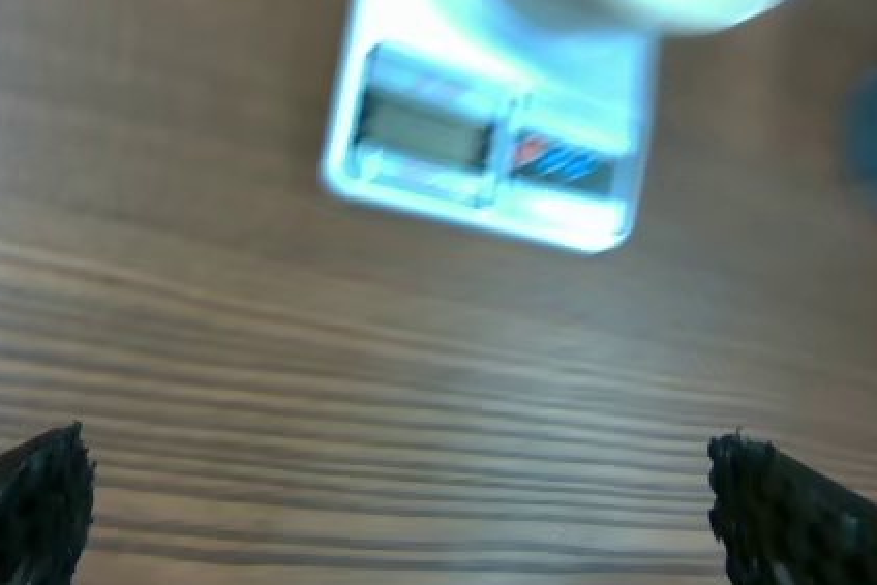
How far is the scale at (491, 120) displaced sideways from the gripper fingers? right 33 millimetres
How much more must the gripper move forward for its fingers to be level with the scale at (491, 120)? 214 millimetres
